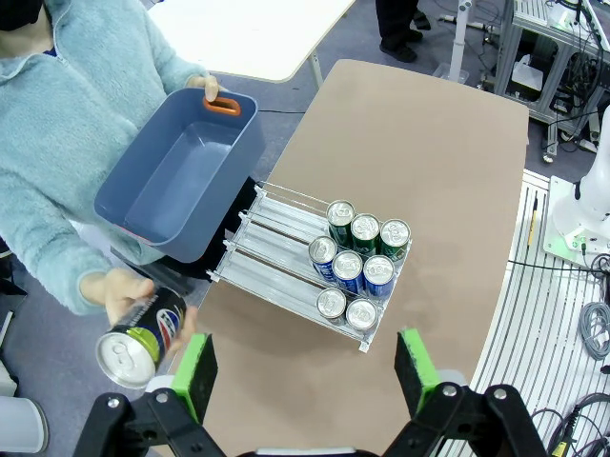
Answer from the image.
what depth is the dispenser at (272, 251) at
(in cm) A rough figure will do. 76
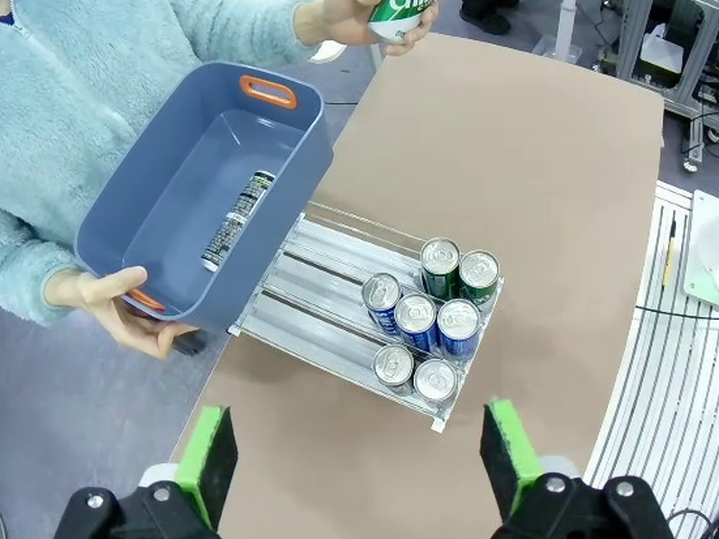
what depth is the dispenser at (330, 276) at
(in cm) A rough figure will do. 76
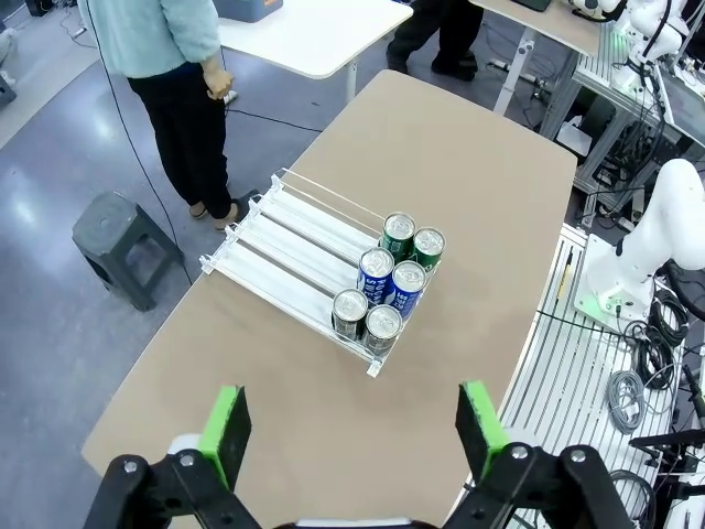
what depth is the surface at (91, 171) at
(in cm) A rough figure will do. 195
